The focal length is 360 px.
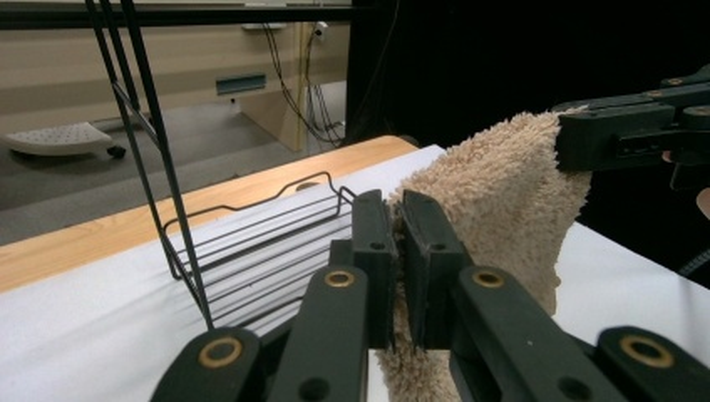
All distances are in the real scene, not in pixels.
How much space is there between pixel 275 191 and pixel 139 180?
123.8 cm

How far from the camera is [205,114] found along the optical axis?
203.7cm

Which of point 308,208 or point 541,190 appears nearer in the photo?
point 541,190

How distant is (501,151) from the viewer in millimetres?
148

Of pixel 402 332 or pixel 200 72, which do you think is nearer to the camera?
pixel 402 332

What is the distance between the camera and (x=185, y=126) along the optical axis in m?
1.900

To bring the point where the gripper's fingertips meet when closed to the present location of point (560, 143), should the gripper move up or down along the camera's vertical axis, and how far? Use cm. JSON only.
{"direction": "up", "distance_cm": 3.1}

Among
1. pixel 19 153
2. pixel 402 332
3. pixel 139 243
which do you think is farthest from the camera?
pixel 19 153

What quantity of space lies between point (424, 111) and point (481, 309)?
1579 millimetres

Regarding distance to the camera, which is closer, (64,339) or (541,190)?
(541,190)

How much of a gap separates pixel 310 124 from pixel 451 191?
1752 millimetres

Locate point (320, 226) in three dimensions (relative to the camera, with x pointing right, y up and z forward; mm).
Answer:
(-42, -31, 435)

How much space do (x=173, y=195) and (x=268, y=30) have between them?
142.8 centimetres

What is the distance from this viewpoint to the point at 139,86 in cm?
123.4

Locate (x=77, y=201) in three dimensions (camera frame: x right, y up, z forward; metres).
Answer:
(-1.028, -0.002, 1.334)

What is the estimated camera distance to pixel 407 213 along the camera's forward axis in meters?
0.096

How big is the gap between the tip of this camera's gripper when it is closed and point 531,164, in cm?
7.3

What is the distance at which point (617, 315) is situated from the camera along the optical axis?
372mm

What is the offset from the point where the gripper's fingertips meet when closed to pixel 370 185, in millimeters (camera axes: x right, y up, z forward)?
(12, 31, 409)

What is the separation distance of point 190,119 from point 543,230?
2106mm

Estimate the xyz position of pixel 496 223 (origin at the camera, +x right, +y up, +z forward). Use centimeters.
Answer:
(5.7, -0.9, 14.8)

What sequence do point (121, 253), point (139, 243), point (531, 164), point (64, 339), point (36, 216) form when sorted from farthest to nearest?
point (36, 216), point (139, 243), point (121, 253), point (64, 339), point (531, 164)

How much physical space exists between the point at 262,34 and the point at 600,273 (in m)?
1.406

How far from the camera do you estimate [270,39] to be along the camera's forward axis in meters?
1.449

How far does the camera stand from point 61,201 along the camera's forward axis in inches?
52.10

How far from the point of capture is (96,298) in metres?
0.320

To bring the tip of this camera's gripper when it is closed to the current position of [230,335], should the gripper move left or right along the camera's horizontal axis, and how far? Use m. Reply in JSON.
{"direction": "left", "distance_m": 0.030}
